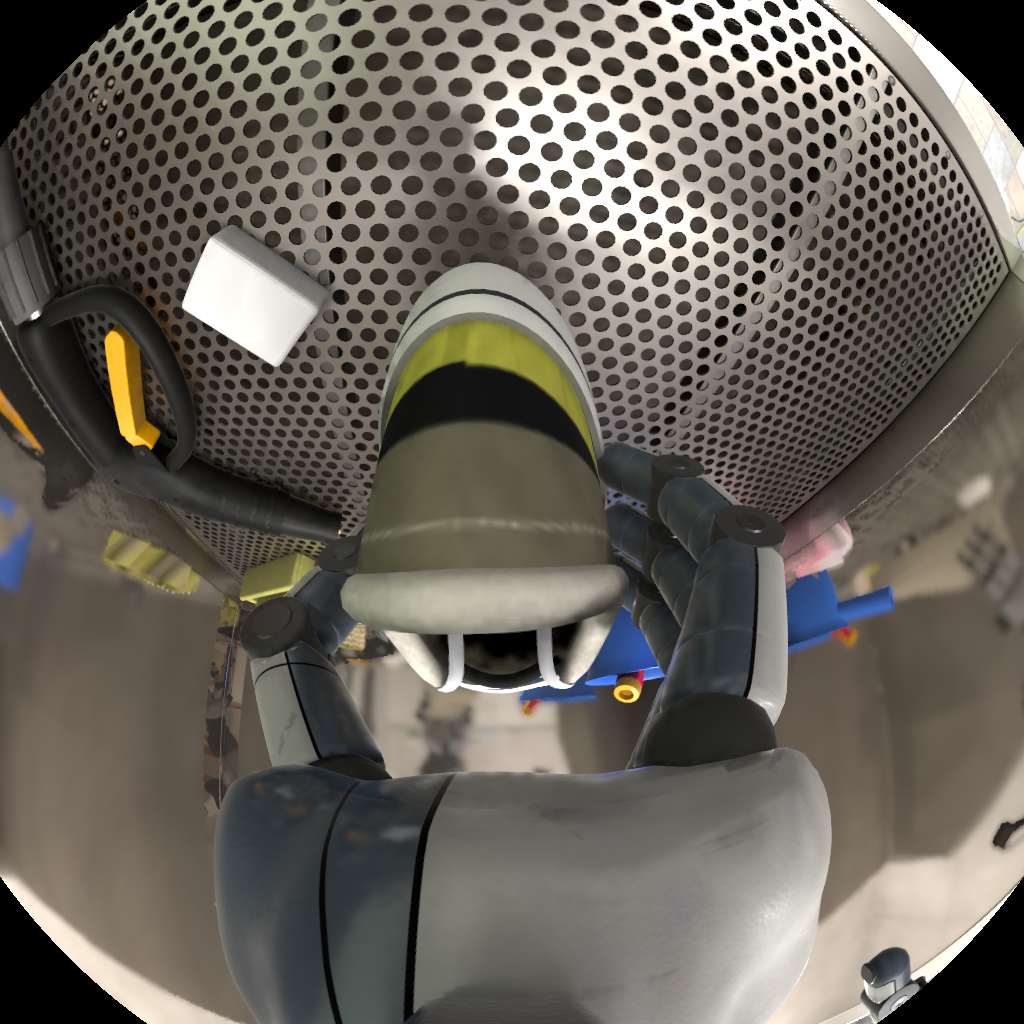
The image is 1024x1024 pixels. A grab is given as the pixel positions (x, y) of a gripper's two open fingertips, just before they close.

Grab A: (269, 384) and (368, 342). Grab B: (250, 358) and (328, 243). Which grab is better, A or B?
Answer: B

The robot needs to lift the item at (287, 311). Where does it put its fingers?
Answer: [[190, 265], [326, 330]]

